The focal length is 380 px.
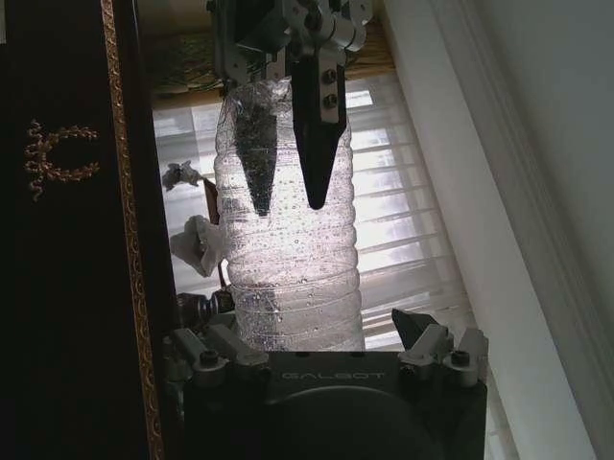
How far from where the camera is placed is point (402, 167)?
2319 millimetres

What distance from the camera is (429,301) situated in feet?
7.07

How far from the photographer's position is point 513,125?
1.54 metres

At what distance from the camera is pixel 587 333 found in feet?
4.62

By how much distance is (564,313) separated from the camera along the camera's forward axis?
1.42 metres

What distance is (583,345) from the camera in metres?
1.40

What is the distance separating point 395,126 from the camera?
2358 millimetres
